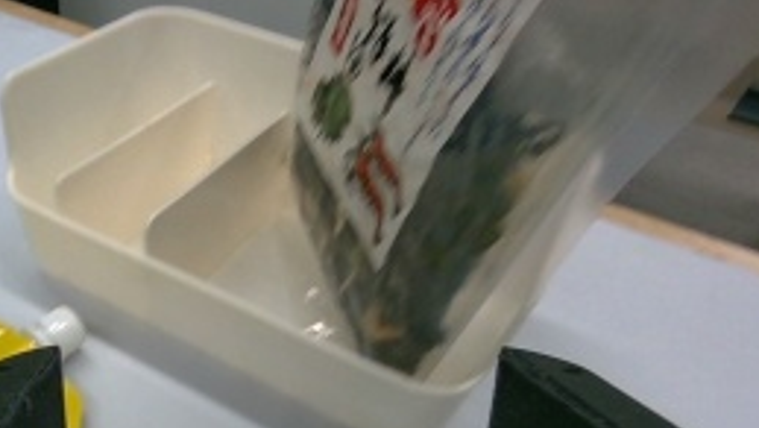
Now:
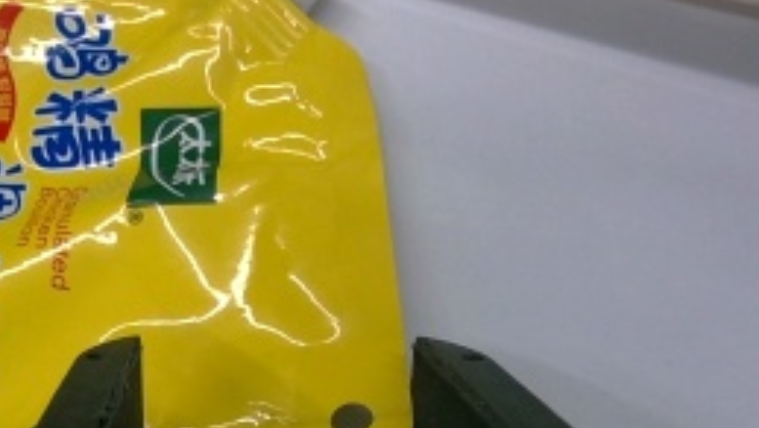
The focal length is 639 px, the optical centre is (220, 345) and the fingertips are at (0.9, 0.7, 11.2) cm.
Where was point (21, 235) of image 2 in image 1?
out of view
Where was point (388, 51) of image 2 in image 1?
[105, 390]
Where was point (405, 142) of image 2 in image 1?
out of view
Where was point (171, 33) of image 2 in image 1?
out of view
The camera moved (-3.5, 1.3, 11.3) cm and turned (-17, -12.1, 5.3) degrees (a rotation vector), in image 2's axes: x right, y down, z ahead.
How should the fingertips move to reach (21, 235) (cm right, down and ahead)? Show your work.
Same point in image 1: out of view, so can't triangulate
Depth ≈ 13.9 cm
Right of the camera = (x - centre x) * depth / focal length = (21 - 220) * 13.9 / 639 = -4.3 cm
Down from the camera = (y - centre y) * depth / focal length = (235 - 345) * 13.9 / 639 = -2.4 cm
Offset = (right, down, depth) - fingertips = (-4.3, -2.4, 13.9) - (0.9, 0.7, 11.2) = (-5.2, -3.1, 2.7) cm
Between the fingers? no
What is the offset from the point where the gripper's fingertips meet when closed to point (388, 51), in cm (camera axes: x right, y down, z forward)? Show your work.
Same point in image 1: (105, 390)
Lens distortion: small
Corrected for the turn = (105, 390) rotated by (17, 12.1, -5.3) degrees = (237, 202)
Parallax in x = 237 - 388 = -151 px
Pixels from centre = 237 - 220 = 17 px
Depth = (focal length * move right - pixels from centre * move ahead) / parallax = (639 * (-3.5) - 17 * 11.3) / (-151) = (-2236.5 - 192.1) / (-151) = -2428.6 / (-151) = 16.1 cm
Right of the camera = (x - centre x) * depth / focal length = (388 - 220) * 16.1 / 639 = 4.2 cm
Down from the camera = (y - centre y) * depth / focal length = (51 - 345) * 16.1 / 639 = -7.4 cm
Offset = (right, down, depth) - fingertips = (4.2, -7.4, 16.1) - (0.9, 0.7, 11.2) = (3.3, -8.1, 4.9) cm
Between the fingers? no
